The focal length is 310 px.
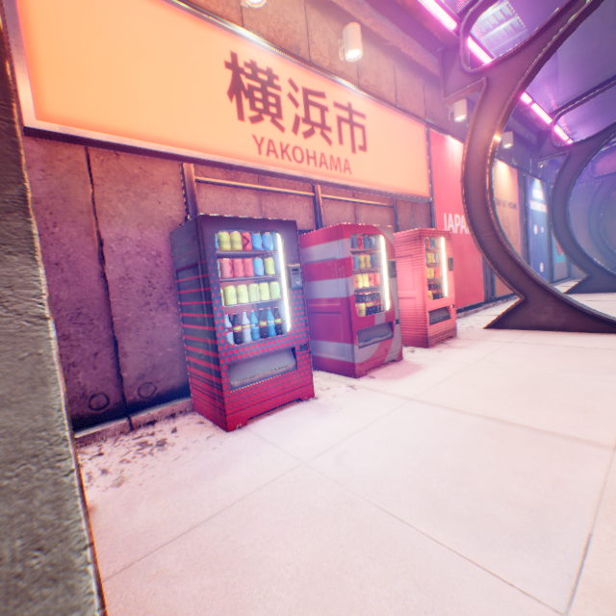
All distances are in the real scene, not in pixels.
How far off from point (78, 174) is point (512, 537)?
4356 millimetres

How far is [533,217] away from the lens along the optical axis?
12.5 m

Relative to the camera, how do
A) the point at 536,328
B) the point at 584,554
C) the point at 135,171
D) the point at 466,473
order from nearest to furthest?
the point at 584,554 < the point at 466,473 < the point at 135,171 < the point at 536,328

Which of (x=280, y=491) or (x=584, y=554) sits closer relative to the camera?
(x=584, y=554)

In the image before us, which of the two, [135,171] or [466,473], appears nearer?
[466,473]

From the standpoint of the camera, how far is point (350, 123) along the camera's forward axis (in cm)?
520

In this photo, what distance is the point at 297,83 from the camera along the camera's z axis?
14.6 feet

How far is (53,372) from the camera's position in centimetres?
129

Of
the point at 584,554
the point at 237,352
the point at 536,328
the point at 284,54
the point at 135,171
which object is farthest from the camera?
the point at 536,328

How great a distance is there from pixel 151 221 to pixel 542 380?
4.69 meters

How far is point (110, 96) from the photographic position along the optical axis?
2.97m

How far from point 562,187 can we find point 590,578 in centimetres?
1319

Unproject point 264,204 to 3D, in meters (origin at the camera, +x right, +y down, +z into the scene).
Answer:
(-0.63, -1.49, 4.43)

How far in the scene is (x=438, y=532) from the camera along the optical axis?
61.7 inches

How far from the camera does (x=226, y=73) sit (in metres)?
3.75

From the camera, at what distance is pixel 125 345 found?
3289mm

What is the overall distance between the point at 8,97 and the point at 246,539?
2.71 m

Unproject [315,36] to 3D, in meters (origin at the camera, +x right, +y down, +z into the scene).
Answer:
(0.12, -4.41, 5.00)

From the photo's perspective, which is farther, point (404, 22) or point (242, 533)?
point (404, 22)

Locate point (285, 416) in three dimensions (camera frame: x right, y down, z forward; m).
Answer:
(-0.23, 1.11, 3.15)

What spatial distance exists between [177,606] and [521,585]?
57.2 inches

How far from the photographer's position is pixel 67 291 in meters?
2.98

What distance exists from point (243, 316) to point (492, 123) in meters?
6.15
